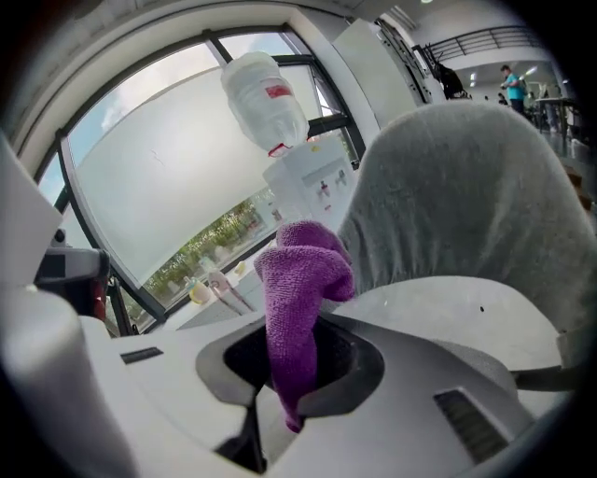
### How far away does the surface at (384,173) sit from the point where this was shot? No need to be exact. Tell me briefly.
About 17 cm.

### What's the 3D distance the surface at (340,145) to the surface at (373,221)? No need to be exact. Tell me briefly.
Around 50 cm.

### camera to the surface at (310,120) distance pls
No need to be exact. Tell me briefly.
Depth: 105 cm.

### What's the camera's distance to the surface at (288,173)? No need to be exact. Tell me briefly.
It's about 46 cm away.

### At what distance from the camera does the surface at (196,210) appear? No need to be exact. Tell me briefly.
94 cm from the camera.

